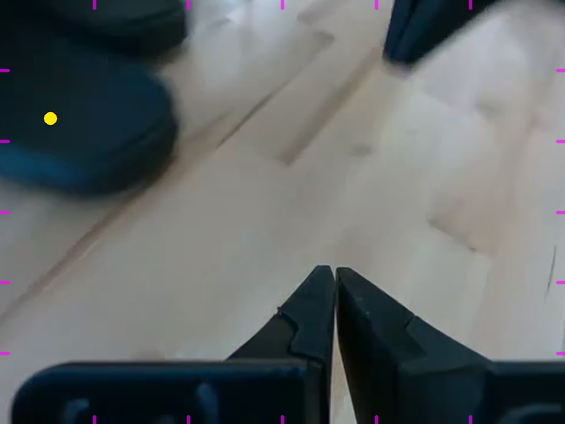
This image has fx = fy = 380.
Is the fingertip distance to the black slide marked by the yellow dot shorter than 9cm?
Nope.
